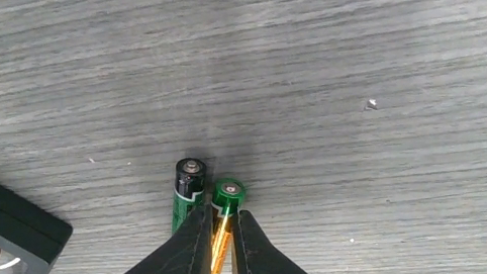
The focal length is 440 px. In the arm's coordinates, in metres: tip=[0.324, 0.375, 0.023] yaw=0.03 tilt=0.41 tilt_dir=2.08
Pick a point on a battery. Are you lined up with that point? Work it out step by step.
Battery: at (190, 177)
Where the gripper would land: (221, 217)
Gap right in the picture ≈ -0.010 m
Gap up in the picture ≈ 0.015 m
Picture right, in the arm's axes = (cos(yaw), sin(yaw)) = (cos(0.03), sin(0.03)) = (1.000, 0.030)
Picture up, in the arm's axes = (-sin(yaw), cos(yaw)) = (-0.030, 1.000)
Move = gap right × picture right + gap up × picture up = -0.010 × (1.000, 0.030) + 0.015 × (-0.030, 1.000) = (-0.010, 0.015) m
New position = tip + move = (0.324, 0.375) + (-0.010, 0.015) = (0.314, 0.390) m
Distance to move = √((-0.010)² + 0.015²) = 0.018 m
Lined up (within 0.02 m)? 0.018 < 0.02, so yes
